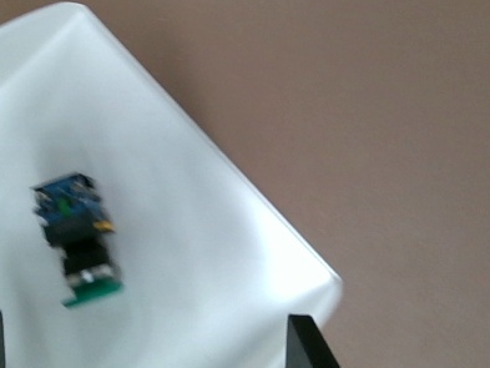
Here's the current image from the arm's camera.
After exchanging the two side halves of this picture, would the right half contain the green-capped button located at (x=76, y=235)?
Yes

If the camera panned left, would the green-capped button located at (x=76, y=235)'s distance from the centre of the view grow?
No

